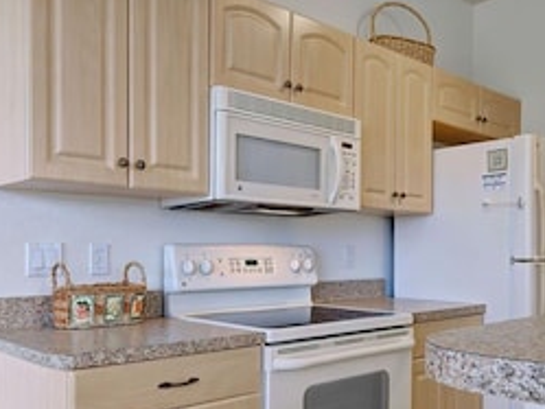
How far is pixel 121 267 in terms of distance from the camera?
2283mm

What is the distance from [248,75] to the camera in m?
2.36

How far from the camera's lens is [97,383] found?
1.54m

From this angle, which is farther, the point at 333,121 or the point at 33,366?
the point at 333,121

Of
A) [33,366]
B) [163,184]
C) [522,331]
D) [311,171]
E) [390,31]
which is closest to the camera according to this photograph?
[522,331]

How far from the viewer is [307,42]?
8.45 ft

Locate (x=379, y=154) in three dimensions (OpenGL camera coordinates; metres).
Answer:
(0.51, 0.22, -2.84)

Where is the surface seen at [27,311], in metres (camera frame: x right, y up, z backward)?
(-0.81, -0.36, -2.05)

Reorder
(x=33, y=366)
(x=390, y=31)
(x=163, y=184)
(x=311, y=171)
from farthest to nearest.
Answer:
(x=390, y=31) > (x=311, y=171) > (x=163, y=184) > (x=33, y=366)

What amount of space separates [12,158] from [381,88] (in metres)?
1.69

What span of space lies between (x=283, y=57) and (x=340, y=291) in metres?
1.20

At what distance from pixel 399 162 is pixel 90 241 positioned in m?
1.49

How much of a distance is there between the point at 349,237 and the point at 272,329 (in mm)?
1205

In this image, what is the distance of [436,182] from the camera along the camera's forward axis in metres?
3.12

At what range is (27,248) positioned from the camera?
208 cm

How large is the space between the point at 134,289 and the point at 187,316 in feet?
0.83

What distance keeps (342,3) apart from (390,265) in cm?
141

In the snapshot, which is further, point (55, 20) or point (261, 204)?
point (261, 204)

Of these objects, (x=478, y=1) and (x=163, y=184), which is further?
(x=478, y=1)

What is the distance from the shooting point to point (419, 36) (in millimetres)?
3653

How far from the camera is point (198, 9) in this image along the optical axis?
2202 millimetres

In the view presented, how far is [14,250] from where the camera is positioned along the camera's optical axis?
2.06m

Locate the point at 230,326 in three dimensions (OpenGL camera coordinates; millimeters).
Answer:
(-135, -419, -2042)
